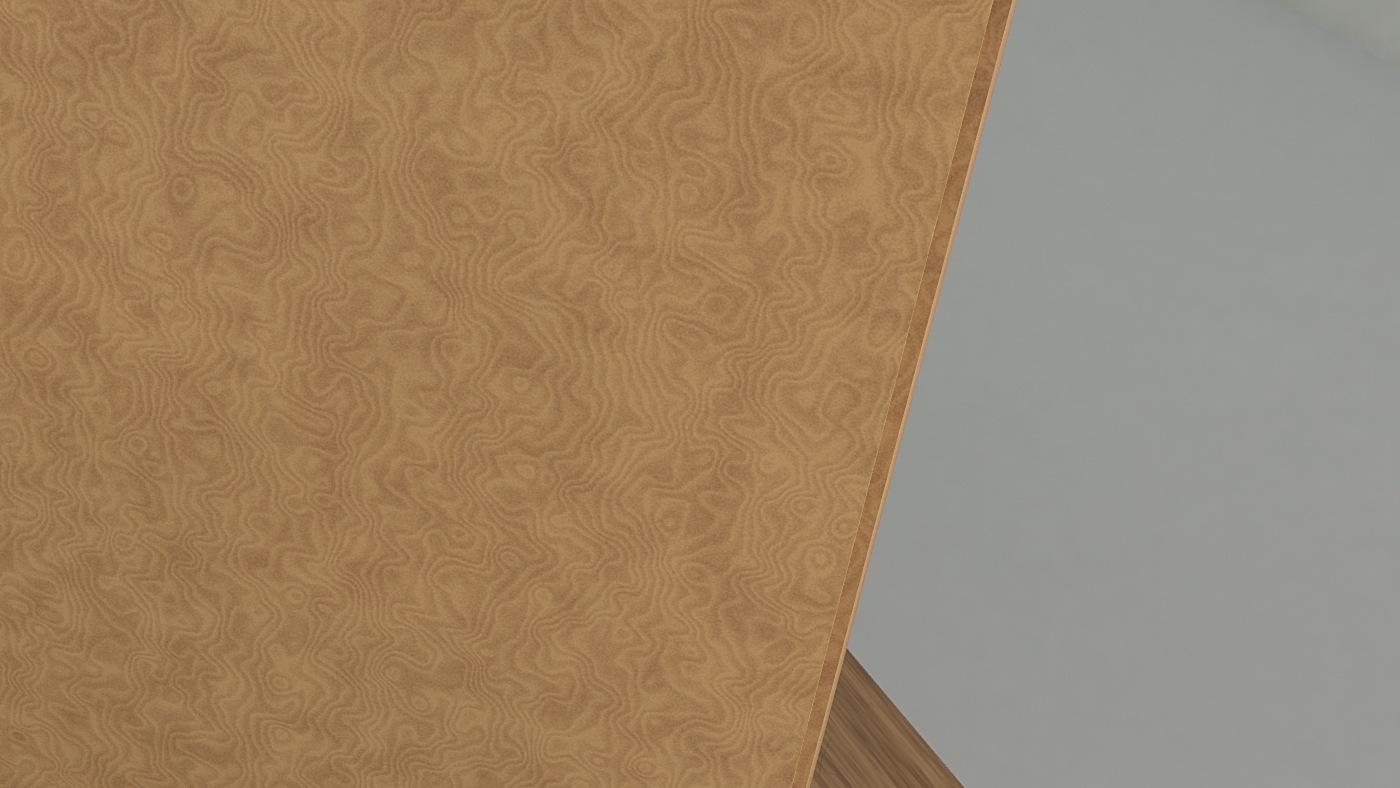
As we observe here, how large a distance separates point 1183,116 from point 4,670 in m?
2.67

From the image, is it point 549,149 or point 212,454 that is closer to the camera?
point 549,149

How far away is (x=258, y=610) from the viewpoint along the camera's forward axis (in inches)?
23.42

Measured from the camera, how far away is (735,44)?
1.516ft

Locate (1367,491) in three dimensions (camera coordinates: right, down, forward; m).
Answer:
(0.732, 0.107, 2.588)

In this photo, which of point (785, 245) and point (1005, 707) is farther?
point (1005, 707)

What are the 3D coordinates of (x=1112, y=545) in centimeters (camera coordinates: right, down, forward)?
(43.0, 15.8, 246.1)

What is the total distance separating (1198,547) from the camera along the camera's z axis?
2478 millimetres

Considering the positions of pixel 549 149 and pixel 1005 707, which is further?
pixel 1005 707

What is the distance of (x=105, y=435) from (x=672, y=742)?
0.518ft

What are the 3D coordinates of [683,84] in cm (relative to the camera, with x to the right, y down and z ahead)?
(-0.3, -6.2, 47.0)

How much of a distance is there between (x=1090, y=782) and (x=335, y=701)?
66.27 inches

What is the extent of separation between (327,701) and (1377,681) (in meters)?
1.93

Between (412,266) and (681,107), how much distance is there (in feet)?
0.26

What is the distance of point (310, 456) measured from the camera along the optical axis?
1.830 ft

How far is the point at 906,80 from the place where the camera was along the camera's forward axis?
1.503 ft

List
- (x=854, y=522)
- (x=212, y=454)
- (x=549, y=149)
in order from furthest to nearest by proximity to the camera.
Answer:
(x=212, y=454), (x=854, y=522), (x=549, y=149)

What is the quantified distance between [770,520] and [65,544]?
18.7 centimetres

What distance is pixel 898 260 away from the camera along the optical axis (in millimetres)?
484

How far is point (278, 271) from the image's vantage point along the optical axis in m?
0.53

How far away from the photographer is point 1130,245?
2884 mm

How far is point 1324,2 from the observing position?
334.9 cm

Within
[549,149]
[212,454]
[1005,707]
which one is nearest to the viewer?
[549,149]
